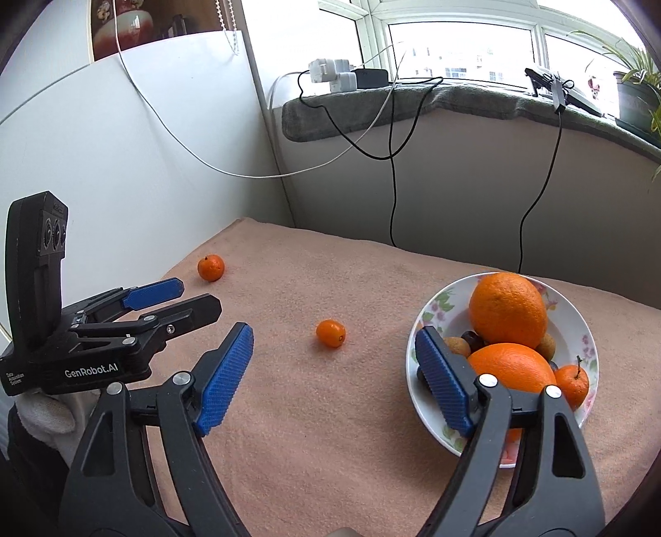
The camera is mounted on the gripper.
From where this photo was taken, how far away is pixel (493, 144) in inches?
11.1 in

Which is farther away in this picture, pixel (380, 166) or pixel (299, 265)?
Pixel (380, 166)

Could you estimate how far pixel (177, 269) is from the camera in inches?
14.6 in

